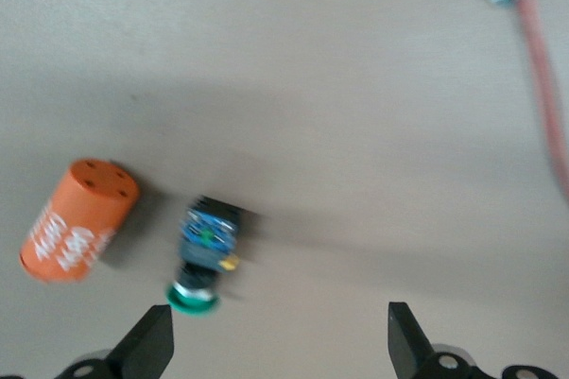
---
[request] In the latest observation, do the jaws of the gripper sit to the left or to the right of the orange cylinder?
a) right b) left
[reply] a)
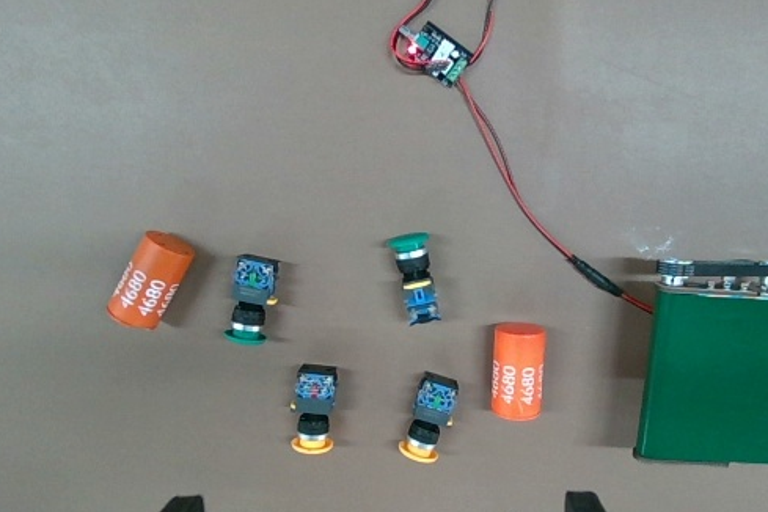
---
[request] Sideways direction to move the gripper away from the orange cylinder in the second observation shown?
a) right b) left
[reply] a)
